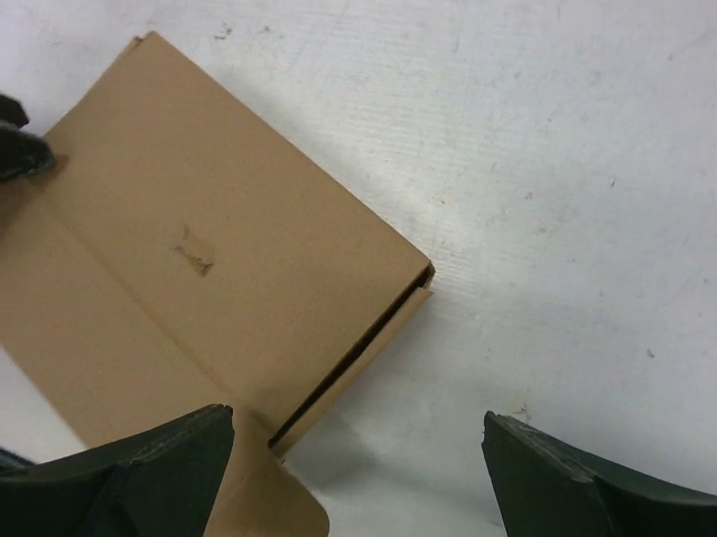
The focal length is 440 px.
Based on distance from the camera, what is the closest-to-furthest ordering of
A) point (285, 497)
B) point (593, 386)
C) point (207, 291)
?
1. point (285, 497)
2. point (207, 291)
3. point (593, 386)

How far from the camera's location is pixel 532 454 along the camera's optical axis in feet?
0.317

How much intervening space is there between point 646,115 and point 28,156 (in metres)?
0.276

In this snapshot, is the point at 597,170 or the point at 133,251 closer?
the point at 133,251

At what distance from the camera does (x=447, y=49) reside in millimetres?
225

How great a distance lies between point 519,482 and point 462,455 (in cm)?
10.3

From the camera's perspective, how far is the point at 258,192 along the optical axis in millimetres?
178

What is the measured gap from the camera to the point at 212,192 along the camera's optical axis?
0.180 metres

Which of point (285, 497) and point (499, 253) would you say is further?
point (499, 253)

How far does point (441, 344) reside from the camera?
207 mm

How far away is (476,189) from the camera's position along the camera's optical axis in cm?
21.3

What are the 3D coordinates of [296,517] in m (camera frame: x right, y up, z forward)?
(-0.021, -0.087, 0.151)

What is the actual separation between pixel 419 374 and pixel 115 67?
199mm

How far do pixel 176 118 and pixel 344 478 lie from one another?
0.181 m

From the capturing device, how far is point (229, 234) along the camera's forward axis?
0.578ft

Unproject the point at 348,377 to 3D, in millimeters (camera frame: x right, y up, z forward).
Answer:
(-3, -41, 163)

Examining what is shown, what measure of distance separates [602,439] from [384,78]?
0.200m

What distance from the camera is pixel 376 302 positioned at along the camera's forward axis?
164 millimetres

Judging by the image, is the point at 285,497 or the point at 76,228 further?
the point at 76,228

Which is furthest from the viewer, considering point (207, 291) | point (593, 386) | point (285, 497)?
point (593, 386)

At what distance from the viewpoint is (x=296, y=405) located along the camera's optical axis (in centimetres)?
16.1

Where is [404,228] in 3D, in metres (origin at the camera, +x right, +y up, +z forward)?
(0.024, 0.019, 0.217)
